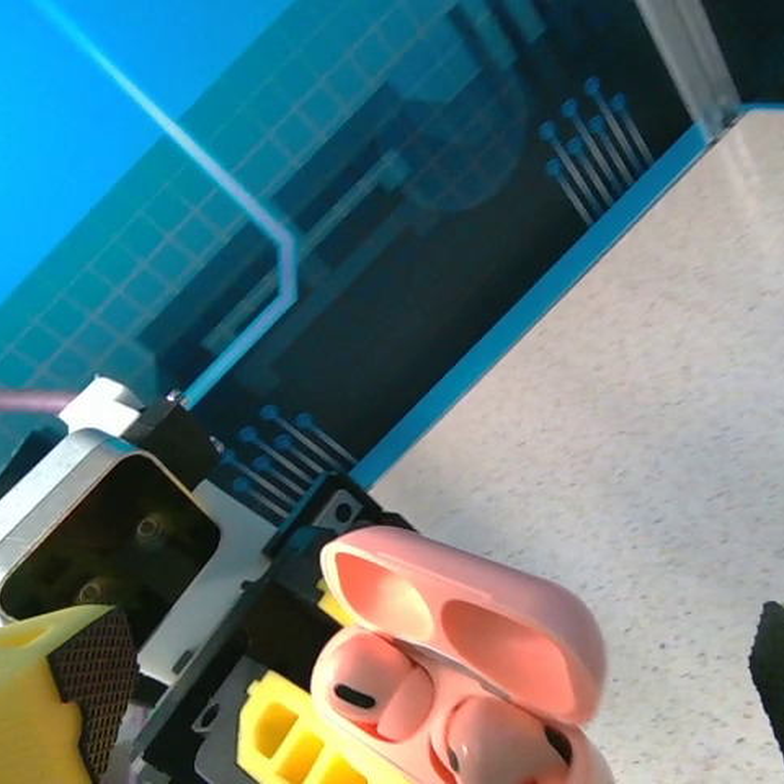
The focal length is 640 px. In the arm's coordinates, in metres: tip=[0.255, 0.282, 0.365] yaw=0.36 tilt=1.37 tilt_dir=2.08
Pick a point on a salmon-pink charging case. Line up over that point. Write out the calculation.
Salmon-pink charging case: pixel (492, 629)
Going straight down, the gripper lands at: (508, 682)
Offset right in the picture ≈ 0.000 m
Offset up in the picture ≈ 0.008 m
Picture right, in the arm's axes = (cos(yaw), sin(yaw)) = (cos(0.36), sin(0.36)) = (0.936, 0.352)
Picture up, in the arm's axes = (-sin(yaw), cos(yaw)) = (-0.352, 0.936)
Move = offset right × picture right + offset up × picture up = 0.000 × (0.936, 0.352) + 0.008 × (-0.352, 0.936) = (-0.003, 0.007) m
Goal = tip + move = (0.255, 0.282) + (-0.003, 0.007) = (0.252, 0.289) m
Length of the move = √((-0.003)² + 0.007²) = 0.008 m
Lined up to begin with (within 0.02 m)? 0.008 < 0.02, so yes
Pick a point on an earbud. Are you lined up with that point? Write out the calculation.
Earbud: pixel (497, 743)
Going straight down, the gripper lands at: (508, 682)
Offset right in the picture ≈ -0.001 m
Offset up in the picture ≈ -0.009 m
Picture right, in the arm's axes = (cos(yaw), sin(yaw)) = (cos(0.36), sin(0.36)) = (0.936, 0.352)
Picture up, in the arm's axes = (-sin(yaw), cos(yaw)) = (-0.352, 0.936)
Move = offset right × picture right + offset up × picture up = -0.001 × (0.936, 0.352) + (-0.009) × (-0.352, 0.936) = (0.002, -0.009) m
Goal = tip + move = (0.255, 0.282) + (0.002, -0.009) = (0.257, 0.273) m
Length of the move = √(0.002² + (-0.009)²) = 0.009 m
Lined up (within 0.02 m)? 0.009 < 0.02, so yes
